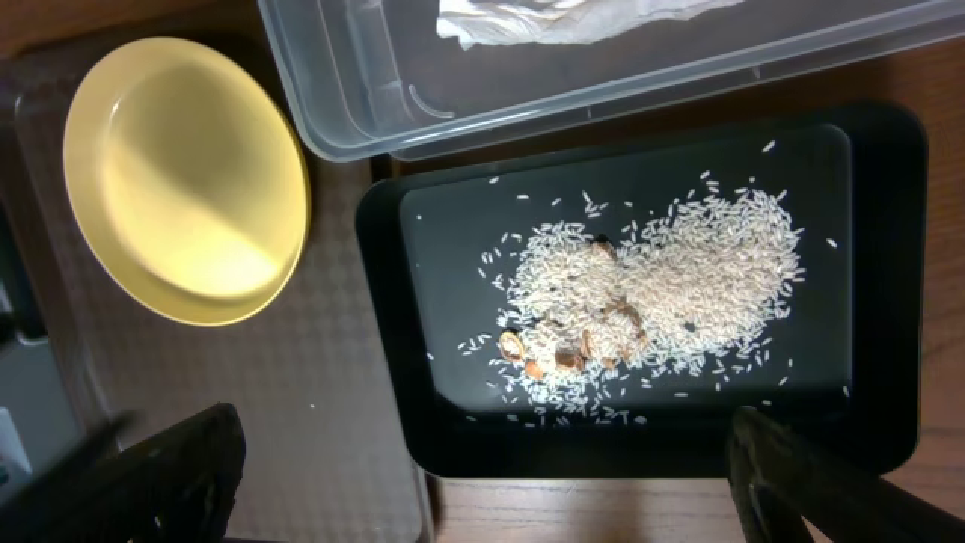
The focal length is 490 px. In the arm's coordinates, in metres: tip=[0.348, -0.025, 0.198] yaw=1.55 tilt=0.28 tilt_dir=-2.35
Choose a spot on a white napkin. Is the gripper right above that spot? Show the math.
White napkin: pixel (501, 27)
Spot straight below the gripper: (552, 250)
Error right in the picture ~ -0.028 m
Error up in the picture ~ 0.117 m
Picture right, in the arm's axes = (cos(yaw), sin(yaw)) = (cos(1.55), sin(1.55)) = (0.021, 1.000)
Picture up, in the arm's axes = (-sin(yaw), cos(yaw)) = (-1.000, 0.021)
Move = error right * picture right + error up * picture up = -0.028 * (0.021, 1.000) + 0.117 * (-1.000, 0.021) = (-0.118, -0.026) m
Target = tip + move = (0.348, -0.025) + (-0.118, -0.026) = (0.230, -0.051) m
Length of the move = sqrt((-0.118)**2 + (-0.026)**2) = 0.121 m
Lined up (within 0.02 m)? 0.121 >= 0.02, so no
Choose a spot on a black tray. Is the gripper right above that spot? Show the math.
Black tray: pixel (846, 160)
Spot straight below the gripper: (552, 250)
Error right in the picture ~ 0.147 m
Error up in the picture ~ 0.054 m
Picture right, in the arm's axes = (cos(yaw), sin(yaw)) = (cos(1.55), sin(1.55)) = (0.021, 1.000)
Picture up, in the arm's axes = (-sin(yaw), cos(yaw)) = (-1.000, 0.021)
Move = error right * picture right + error up * picture up = 0.147 * (0.021, 1.000) + 0.054 * (-1.000, 0.021) = (-0.051, 0.148) m
Target = tip + move = (0.348, -0.025) + (-0.051, 0.148) = (0.297, 0.123) m
Length of the move = sqrt((-0.051)**2 + 0.148**2) = 0.157 m
Lined up (within 0.02 m)? 0.157 >= 0.02, so no
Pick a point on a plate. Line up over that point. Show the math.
Plate: pixel (186, 175)
Spot straight below the gripper: (552, 250)
Error right in the picture ~ -0.250 m
Error up in the picture ~ 0.040 m
Picture right, in the arm's axes = (cos(yaw), sin(yaw)) = (cos(1.55), sin(1.55)) = (0.021, 1.000)
Picture up, in the arm's axes = (-sin(yaw), cos(yaw)) = (-1.000, 0.021)
Move = error right * picture right + error up * picture up = -0.250 * (0.021, 1.000) + 0.040 * (-1.000, 0.021) = (-0.045, -0.249) m
Target = tip + move = (0.348, -0.025) + (-0.045, -0.249) = (0.303, -0.274) m
Length of the move = sqrt((-0.045)**2 + (-0.249)**2) = 0.253 m
Lined up before the move (within 0.02 m)? 0.253 >= 0.02, so no
